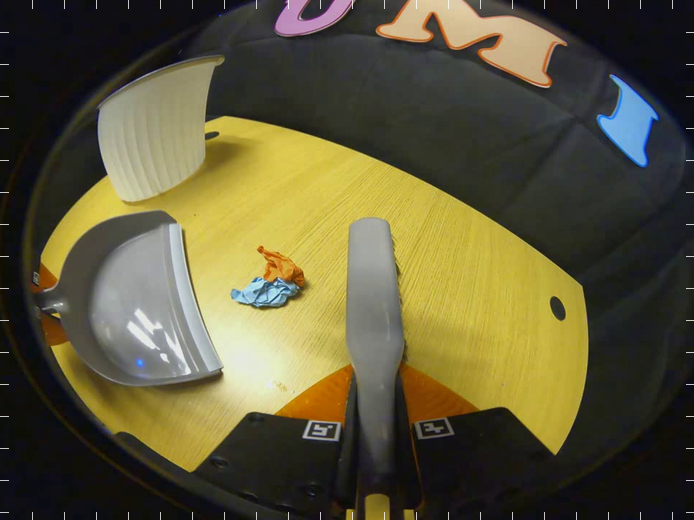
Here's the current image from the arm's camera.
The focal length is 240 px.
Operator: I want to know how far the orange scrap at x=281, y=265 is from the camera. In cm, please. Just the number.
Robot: 21
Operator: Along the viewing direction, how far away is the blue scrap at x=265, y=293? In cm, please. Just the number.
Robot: 21
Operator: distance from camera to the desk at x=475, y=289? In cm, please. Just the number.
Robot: 26
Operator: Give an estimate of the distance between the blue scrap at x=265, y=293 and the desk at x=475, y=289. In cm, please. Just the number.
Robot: 25
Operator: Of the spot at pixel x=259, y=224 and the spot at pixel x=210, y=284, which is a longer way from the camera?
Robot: spot at pixel x=259, y=224
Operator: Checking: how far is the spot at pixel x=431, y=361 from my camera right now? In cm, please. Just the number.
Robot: 20
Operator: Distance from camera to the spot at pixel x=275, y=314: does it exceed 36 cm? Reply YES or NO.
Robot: NO
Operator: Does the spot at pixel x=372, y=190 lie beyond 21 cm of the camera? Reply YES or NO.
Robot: YES
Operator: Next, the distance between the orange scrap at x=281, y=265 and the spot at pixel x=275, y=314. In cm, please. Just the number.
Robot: 5
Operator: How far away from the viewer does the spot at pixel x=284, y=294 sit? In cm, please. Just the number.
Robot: 21
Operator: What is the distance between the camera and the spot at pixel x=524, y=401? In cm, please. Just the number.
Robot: 17
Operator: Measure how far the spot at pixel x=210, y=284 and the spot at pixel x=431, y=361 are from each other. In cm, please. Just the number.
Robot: 25
